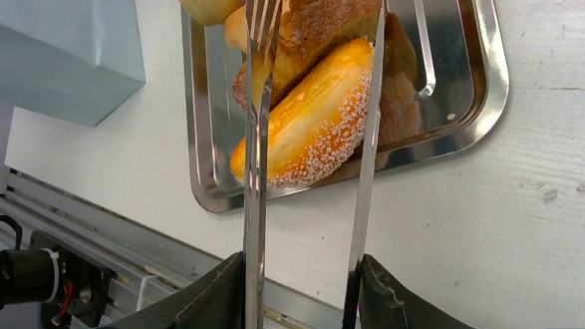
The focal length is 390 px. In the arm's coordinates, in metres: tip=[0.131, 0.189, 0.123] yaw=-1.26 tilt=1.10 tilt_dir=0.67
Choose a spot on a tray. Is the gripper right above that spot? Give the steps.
Tray: pixel (450, 21)
Where the gripper would land: (413, 264)
Offset right in the picture ≈ 0.029 m
Offset up in the picture ≈ 0.146 m
Picture right, in the arm's axes = (cos(yaw), sin(yaw)) = (cos(-1.26), sin(-1.26)) = (0.306, -0.952)
Picture up, in the arm's axes = (-sin(yaw), cos(yaw)) = (0.952, 0.306)
Move = offset right × picture right + offset up × picture up = 0.029 × (0.306, -0.952) + 0.146 × (0.952, 0.306) = (0.148, 0.017) m
Target = tip + move = (0.131, 0.189) + (0.148, 0.017) = (0.279, 0.206) m
Distance to move = √(0.148² + 0.017²) = 0.149 m
Lined up (within 0.02 m)? 0.149 ≥ 0.02, so no
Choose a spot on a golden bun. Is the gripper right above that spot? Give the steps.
Golden bun: pixel (317, 123)
Where the gripper would land: (413, 264)
Offset right in the picture ≈ -0.032 m
Offset up in the picture ≈ 0.078 m
Picture right, in the arm's axes = (cos(yaw), sin(yaw)) = (cos(-1.26), sin(-1.26)) = (0.306, -0.952)
Picture up, in the arm's axes = (-sin(yaw), cos(yaw)) = (0.952, 0.306)
Move = offset right × picture right + offset up × picture up = -0.032 × (0.306, -0.952) + 0.078 × (0.952, 0.306) = (0.064, 0.054) m
Target = tip + move = (0.131, 0.189) + (0.064, 0.054) = (0.195, 0.243) m
Distance to move = √(0.064² + 0.054²) = 0.084 m
Lined up (within 0.02 m)? 0.084 ≥ 0.02, so no
